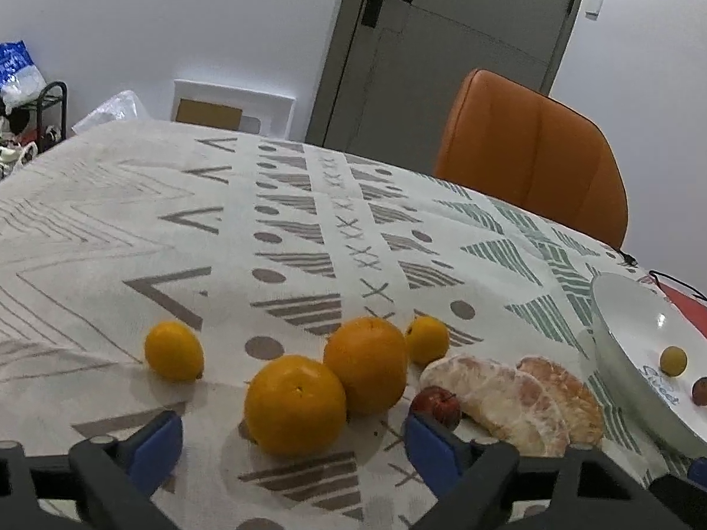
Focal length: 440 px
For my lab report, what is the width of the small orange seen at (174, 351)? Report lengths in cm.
Looks like 2.5 centimeters.
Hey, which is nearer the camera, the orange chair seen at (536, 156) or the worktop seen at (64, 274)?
Should be the worktop.
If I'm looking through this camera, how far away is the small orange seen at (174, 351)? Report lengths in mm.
174 millimeters or so.
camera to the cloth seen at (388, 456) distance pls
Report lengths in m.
It's roughly 0.177 meters from the lens.
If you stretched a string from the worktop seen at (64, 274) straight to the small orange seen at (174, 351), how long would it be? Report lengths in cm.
About 8.9 centimeters apart.
